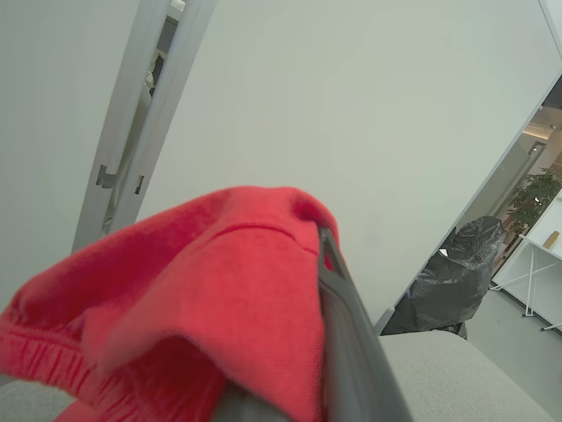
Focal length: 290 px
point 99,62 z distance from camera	16 inches
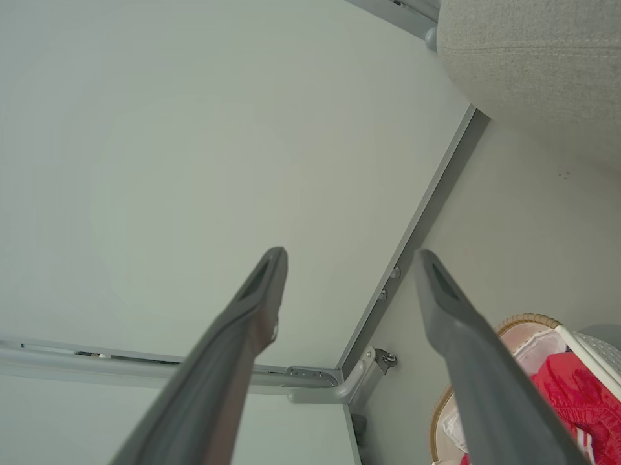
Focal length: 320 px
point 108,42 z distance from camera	22 inches
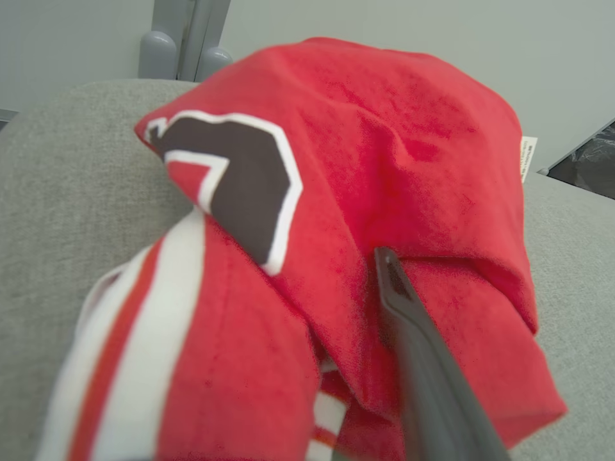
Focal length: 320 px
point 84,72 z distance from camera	15 inches
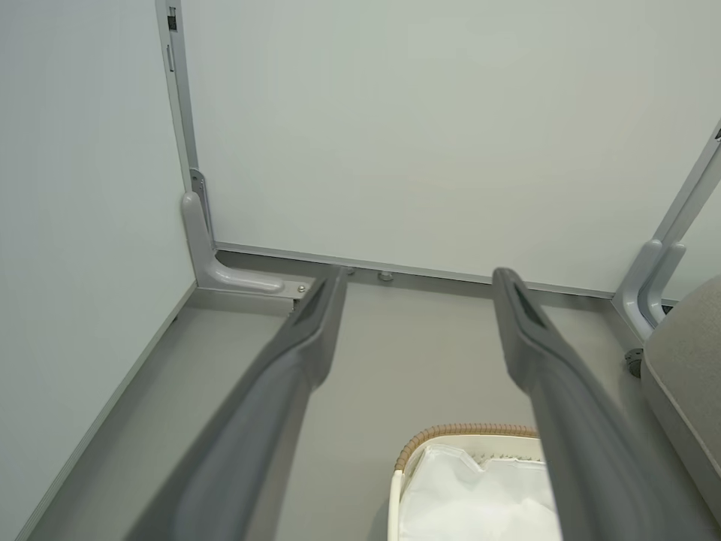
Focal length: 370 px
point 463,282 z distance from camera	36 inches
